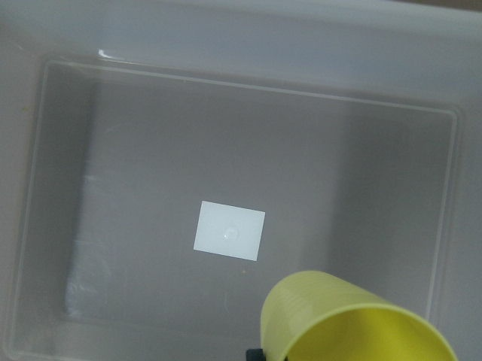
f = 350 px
<question>Which vertical edge of the frame is not the closest one to the yellow cup, left or right?
1. left
2. right</question>
<answer>1. left</answer>
<question>If a curtain were drawn across the photo starting from the right edge, would the yellow cup be hidden before the centre is?
1. yes
2. no</question>
<answer>1. yes</answer>
